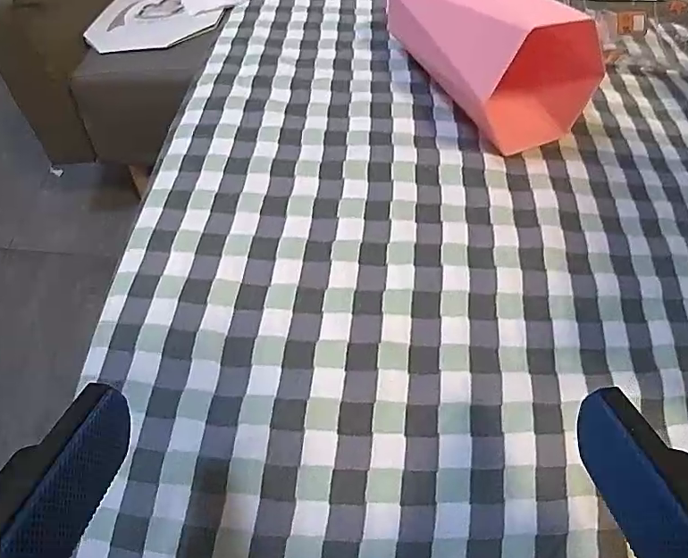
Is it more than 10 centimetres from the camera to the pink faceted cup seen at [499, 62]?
Yes
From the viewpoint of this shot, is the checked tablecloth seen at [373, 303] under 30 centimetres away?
Yes
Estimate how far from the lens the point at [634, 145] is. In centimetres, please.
23 centimetres
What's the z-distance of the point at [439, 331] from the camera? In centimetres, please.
17 centimetres
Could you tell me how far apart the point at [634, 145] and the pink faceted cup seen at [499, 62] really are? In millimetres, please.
93 millimetres
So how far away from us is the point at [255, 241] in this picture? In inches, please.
8 inches
